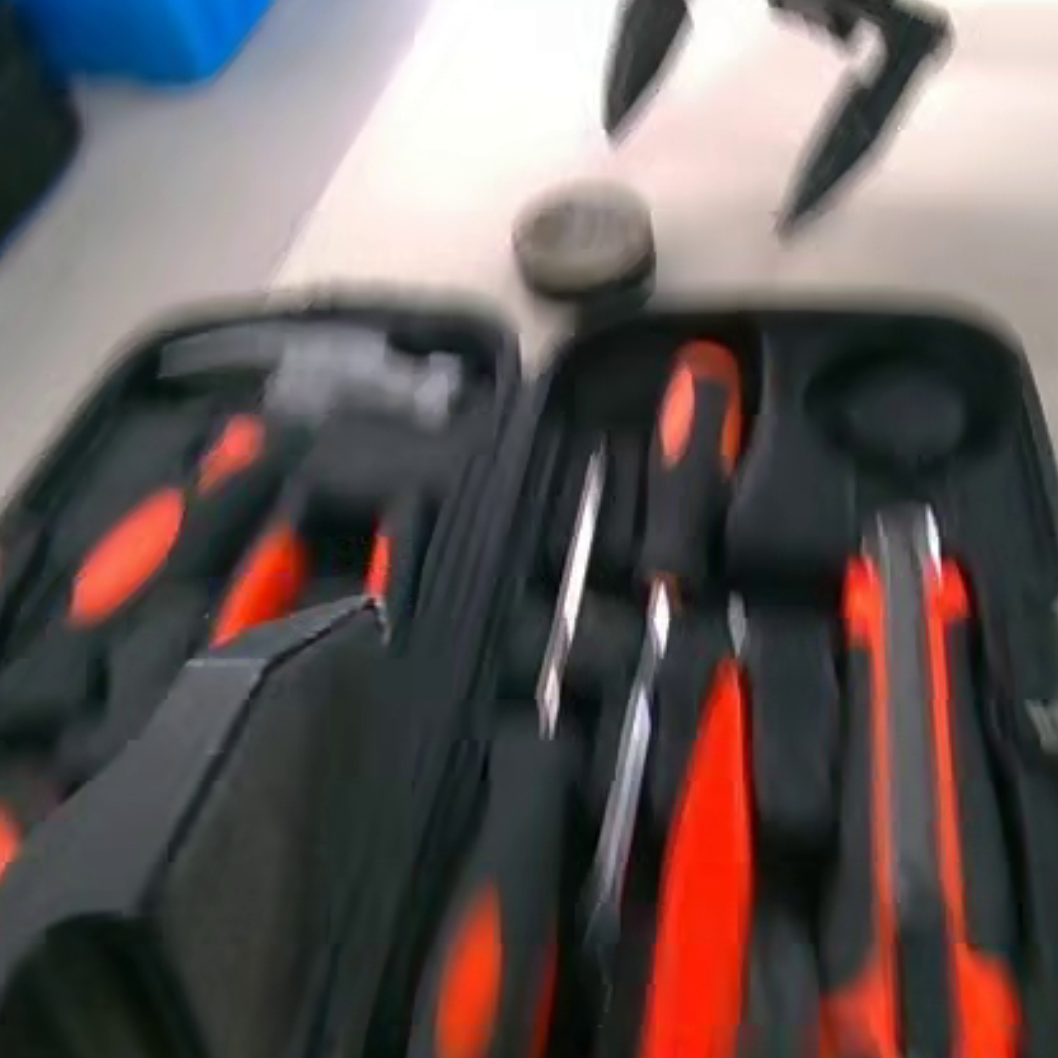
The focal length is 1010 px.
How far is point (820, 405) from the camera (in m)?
0.283
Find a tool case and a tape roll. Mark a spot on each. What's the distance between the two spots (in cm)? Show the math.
Tool case: at (479, 474), depth ≈ 27.6 cm
Tape roll: at (583, 235), depth ≈ 36.9 cm
Offset across the image ≈ 10.1 cm
Depth offset = 36.9 − 27.6 = 9.3 cm
Total distance = √(offset across the image² + depth offset²) = √(10.1² + 9.3²) = 13.7 cm
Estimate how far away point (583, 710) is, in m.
0.236
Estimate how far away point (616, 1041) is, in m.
0.195
